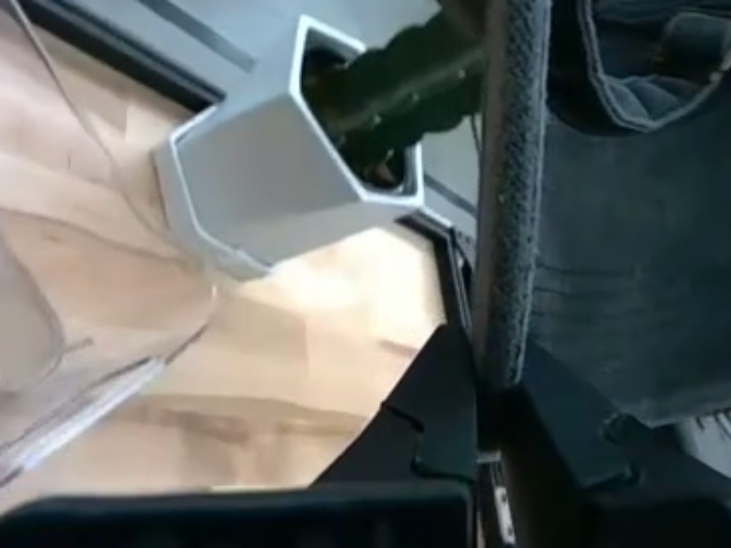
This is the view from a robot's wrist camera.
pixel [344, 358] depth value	0.553 m.
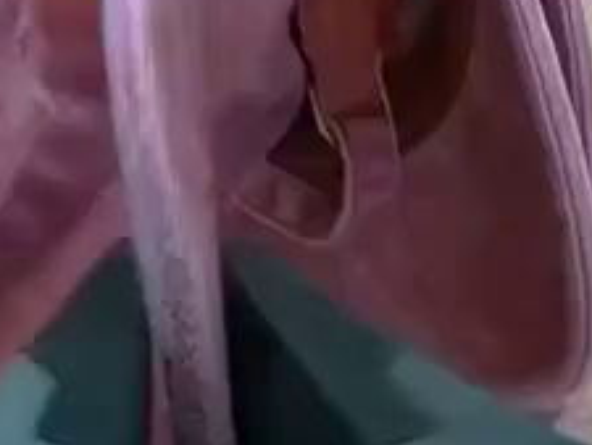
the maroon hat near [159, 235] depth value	0.084 m.
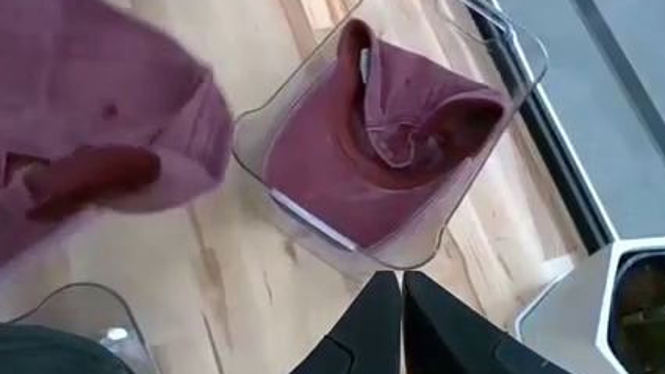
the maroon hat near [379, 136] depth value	0.470 m.
